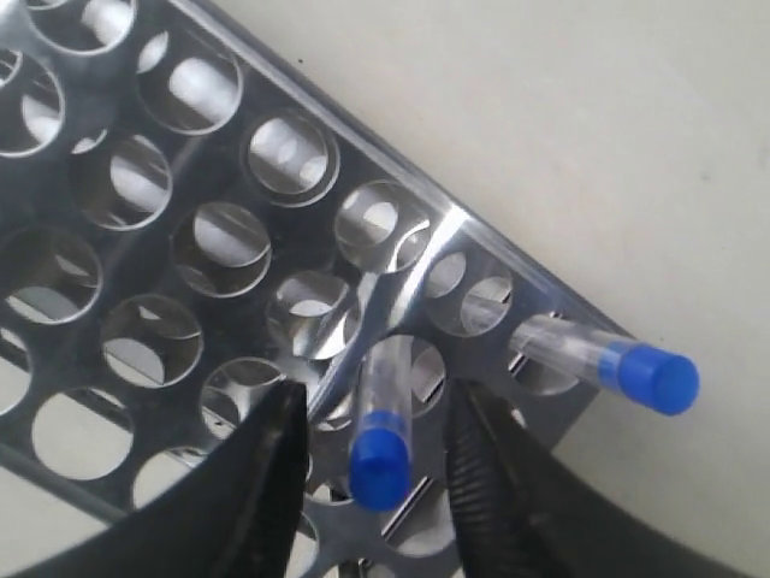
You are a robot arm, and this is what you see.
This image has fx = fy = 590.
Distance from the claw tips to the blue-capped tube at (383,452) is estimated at 0.5 in.
